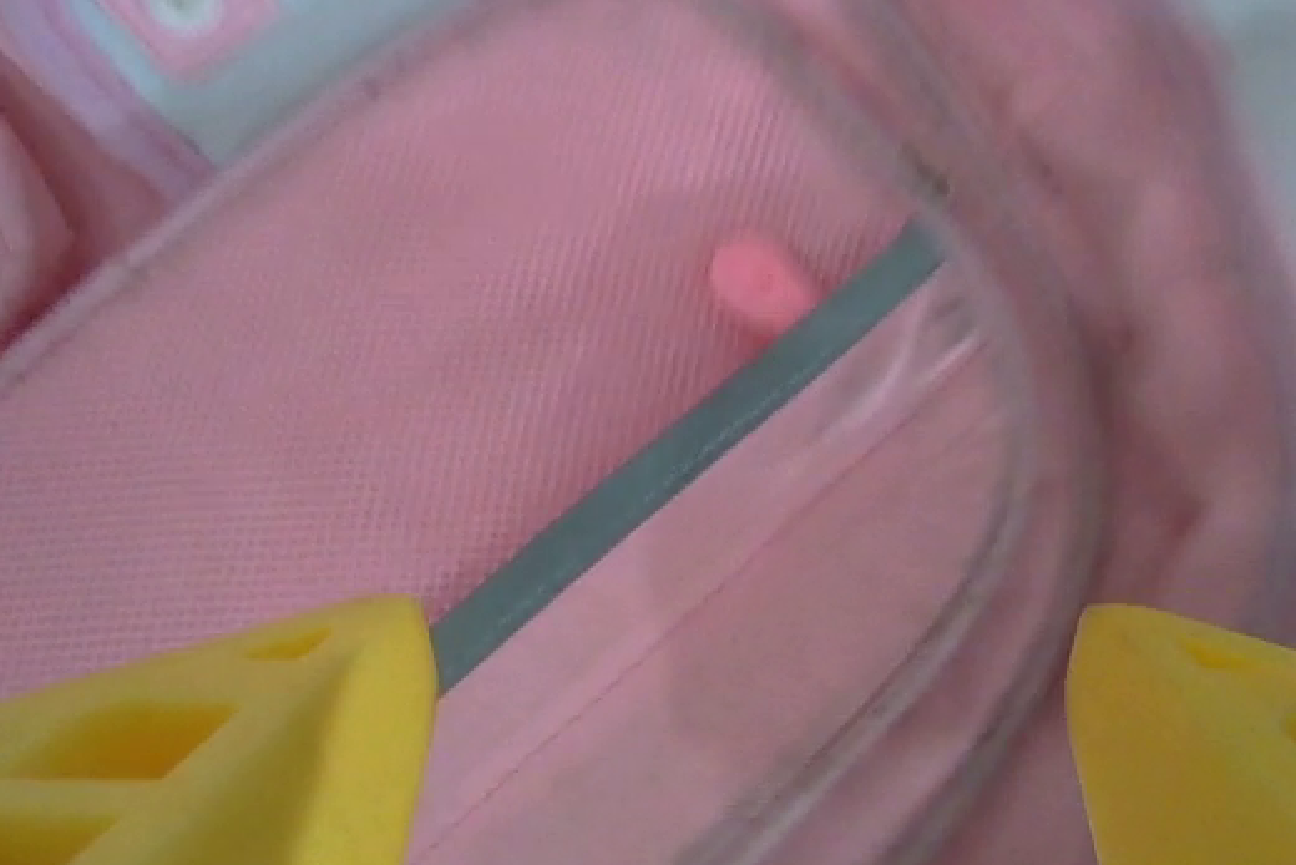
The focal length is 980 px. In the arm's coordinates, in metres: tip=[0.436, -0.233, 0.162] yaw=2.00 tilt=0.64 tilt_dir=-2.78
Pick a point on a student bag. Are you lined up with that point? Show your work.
Student bag: pixel (449, 305)
Spot straight below the gripper: (736, 579)
Gap right in the image ≈ -0.050 m
Gap up in the image ≈ 0.046 m
Image right, in the arm's axes = (cos(yaw), sin(yaw)) = (cos(2.00), sin(2.00)) = (-0.416, 0.909)
Image up, in the arm's axes = (-sin(yaw), cos(yaw)) = (-0.909, -0.416)
Move = gap right * image right + gap up * image up = -0.050 * (-0.416, 0.909) + 0.046 * (-0.909, -0.416) = (-0.021, -0.065) m
Target = tip + move = (0.436, -0.233) + (-0.021, -0.065) = (0.415, -0.298) m
Length of the move = sqrt((-0.021)^2 + (-0.065)^2) = 0.068 m
Lined up (within 0.02 m)? 0.068 >= 0.02, so no
